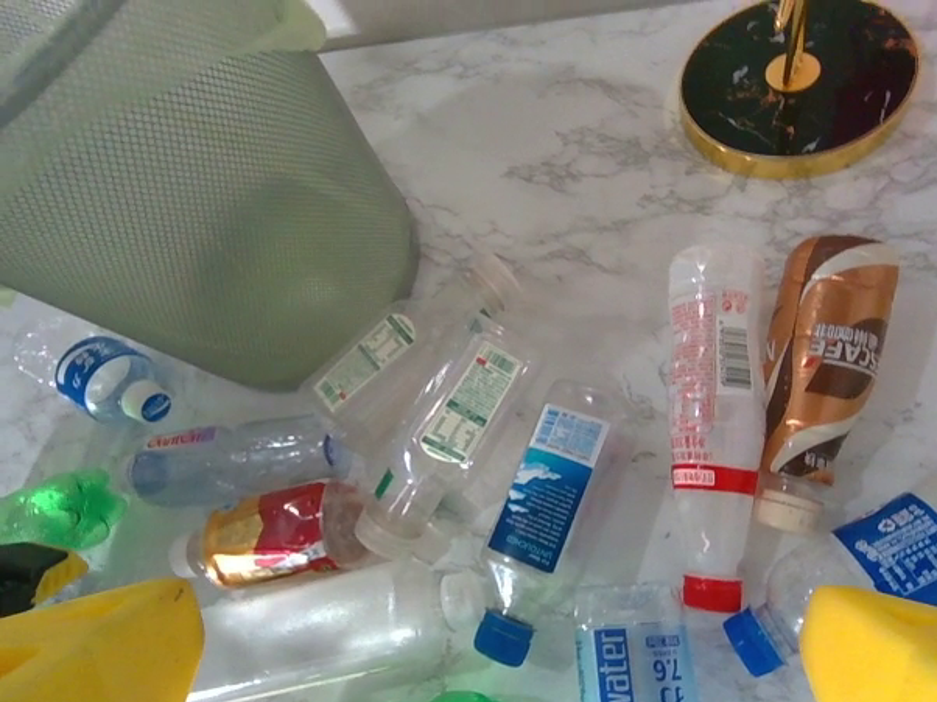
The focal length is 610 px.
**Question:** If the hand sits mid-frame, which side of it, right or left, has more room to spare because of the pale-green bin near (173, 173)?
A) right
B) left
**Answer:** A)

**Question:** If the camera turned away from the pale-green bin near (173, 173) by mistake, from which edge of the view would the pale-green bin near (173, 173) leave, right or left?
A) left
B) right
**Answer:** A)

